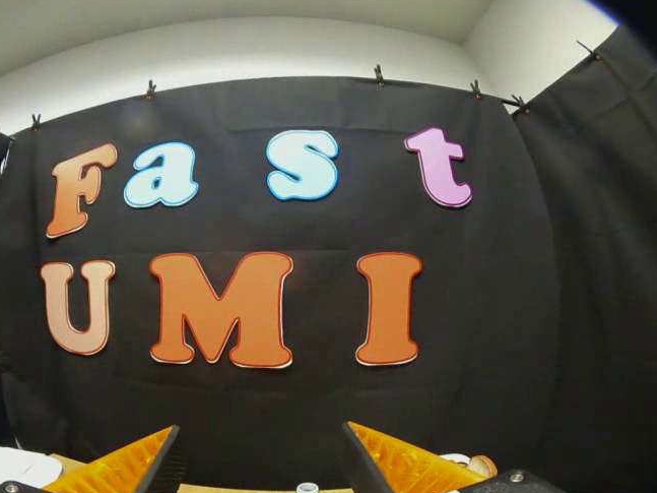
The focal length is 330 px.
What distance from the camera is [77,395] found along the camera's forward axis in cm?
59.9

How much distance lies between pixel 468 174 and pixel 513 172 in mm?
187

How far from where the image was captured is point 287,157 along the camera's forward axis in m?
0.81

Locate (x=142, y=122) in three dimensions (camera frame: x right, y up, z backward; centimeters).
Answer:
(-53.0, 45.2, -80.8)

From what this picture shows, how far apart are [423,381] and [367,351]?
17.1cm

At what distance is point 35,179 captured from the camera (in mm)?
722

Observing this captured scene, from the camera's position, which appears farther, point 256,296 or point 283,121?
point 283,121

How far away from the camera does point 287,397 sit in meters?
0.66

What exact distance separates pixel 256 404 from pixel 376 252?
487 mm

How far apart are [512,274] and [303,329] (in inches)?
22.89

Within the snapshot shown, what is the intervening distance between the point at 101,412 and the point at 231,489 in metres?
0.42

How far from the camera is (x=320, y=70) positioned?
3.148 ft

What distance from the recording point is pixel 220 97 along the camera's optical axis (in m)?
0.85

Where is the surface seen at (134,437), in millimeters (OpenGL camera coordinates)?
(-478, -558, -590)

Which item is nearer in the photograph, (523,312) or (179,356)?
(179,356)

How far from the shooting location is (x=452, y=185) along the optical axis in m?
0.83

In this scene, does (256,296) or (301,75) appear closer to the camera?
(256,296)

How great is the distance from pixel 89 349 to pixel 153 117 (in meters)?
0.79

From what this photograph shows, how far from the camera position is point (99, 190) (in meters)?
0.75

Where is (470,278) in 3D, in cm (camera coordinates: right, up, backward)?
(36.4, -7.8, -76.8)

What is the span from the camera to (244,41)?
960 millimetres
